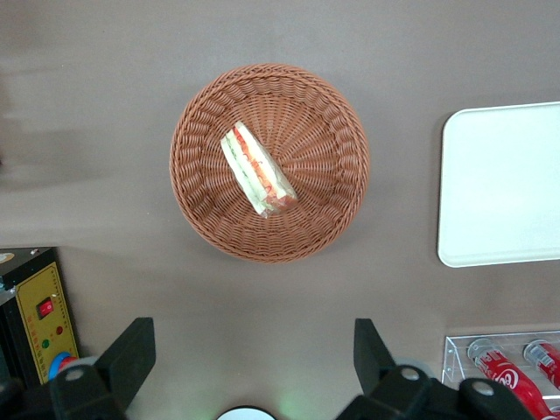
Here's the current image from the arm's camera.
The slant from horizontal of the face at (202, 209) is 59 degrees.
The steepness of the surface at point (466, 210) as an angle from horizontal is 0 degrees.
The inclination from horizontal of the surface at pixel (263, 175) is 42 degrees.
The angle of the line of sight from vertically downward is 15 degrees.
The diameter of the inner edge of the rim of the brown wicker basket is 27.3 centimetres.
